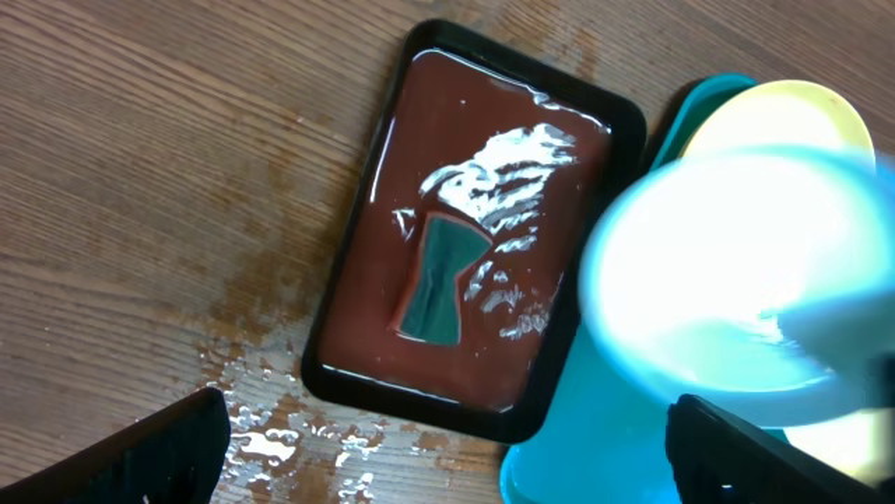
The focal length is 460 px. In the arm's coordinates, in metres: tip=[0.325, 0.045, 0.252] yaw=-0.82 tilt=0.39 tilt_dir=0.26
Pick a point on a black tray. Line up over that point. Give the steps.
Black tray: at (511, 426)
Where the gripper would land: (384, 259)
Error right in the picture ≈ 0.102 m
Error up in the picture ≈ -0.139 m
Picture right, in the arm's axes = (cos(yaw), sin(yaw)) = (cos(-0.82), sin(-0.82)) = (0.682, -0.731)
Picture up, in the arm's axes = (-sin(yaw), cos(yaw)) = (0.731, 0.682)
Move = error right × picture right + error up × picture up = 0.102 × (0.682, -0.731) + (-0.139) × (0.731, 0.682) = (-0.032, -0.169) m
New position = tip + move = (0.325, 0.045) + (-0.032, -0.169) = (0.293, -0.124) m
Distance to move = √((-0.032)² + (-0.169)²) = 0.172 m
Already lined up (within 0.02 m)? 0.172 ≥ 0.02, so no
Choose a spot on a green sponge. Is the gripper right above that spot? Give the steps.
Green sponge: at (455, 244)
Where the gripper would land: (384, 259)
Error right in the picture ≈ 0.054 m
Error up in the picture ≈ 0.011 m
Picture right, in the arm's axes = (cos(yaw), sin(yaw)) = (cos(-0.82), sin(-0.82)) = (0.682, -0.731)
Picture up, in the arm's axes = (-sin(yaw), cos(yaw)) = (0.731, 0.682)
Move = error right × picture right + error up × picture up = 0.054 × (0.682, -0.731) + 0.011 × (0.731, 0.682) = (0.045, -0.032) m
New position = tip + move = (0.325, 0.045) + (0.045, -0.032) = (0.370, 0.013) m
Distance to move = √(0.045² + (-0.032)²) = 0.055 m
Lined up (within 0.02 m)? 0.055 ≥ 0.02, so no
